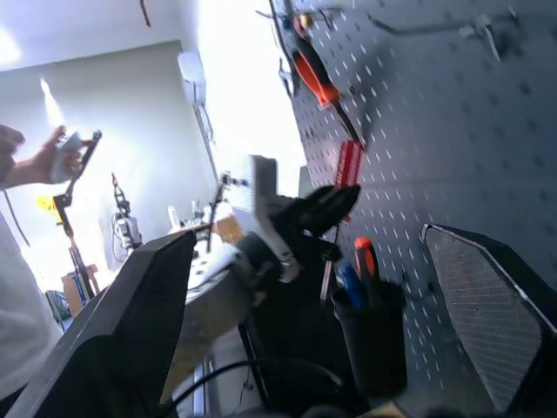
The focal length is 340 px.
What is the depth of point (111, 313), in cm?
6.4
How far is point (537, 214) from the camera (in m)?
0.233
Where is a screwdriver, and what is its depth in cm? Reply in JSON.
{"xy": [366, 259], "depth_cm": 40.8}
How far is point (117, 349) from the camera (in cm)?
6.2
